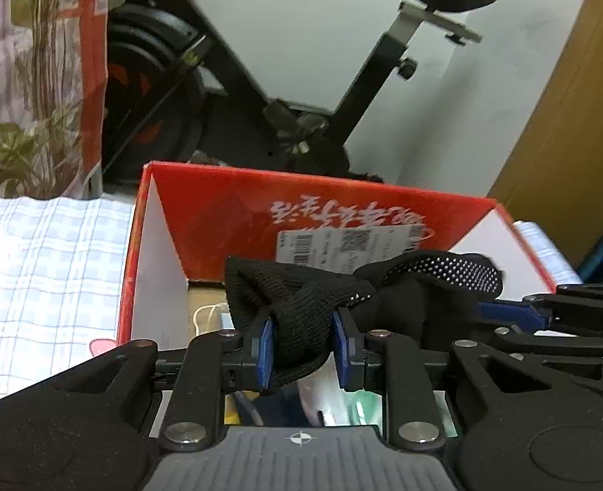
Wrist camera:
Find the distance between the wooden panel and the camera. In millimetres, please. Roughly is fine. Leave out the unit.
478
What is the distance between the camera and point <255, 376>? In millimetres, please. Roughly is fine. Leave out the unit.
98
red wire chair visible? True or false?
false
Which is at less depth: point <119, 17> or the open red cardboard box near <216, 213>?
open red cardboard box near <216, 213>
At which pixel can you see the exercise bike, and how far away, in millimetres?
<233, 84>, 879 mm
